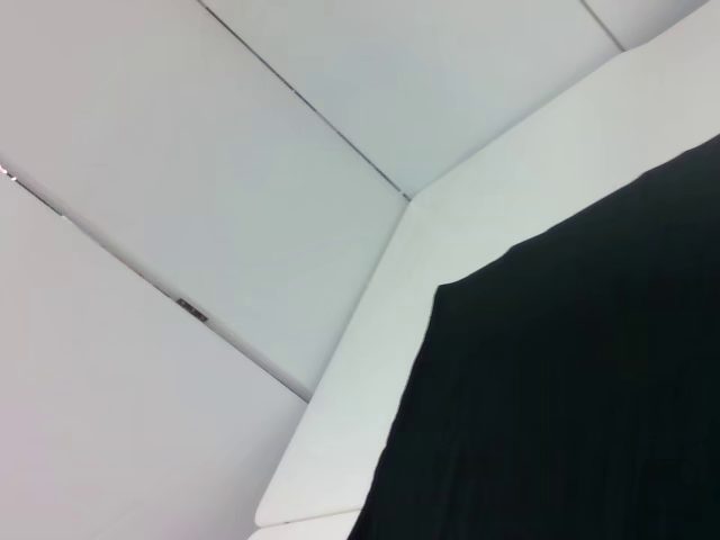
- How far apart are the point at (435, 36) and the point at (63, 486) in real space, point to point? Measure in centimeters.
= 69.6
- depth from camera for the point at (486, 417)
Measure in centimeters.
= 55.0
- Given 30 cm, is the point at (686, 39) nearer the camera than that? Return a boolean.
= false
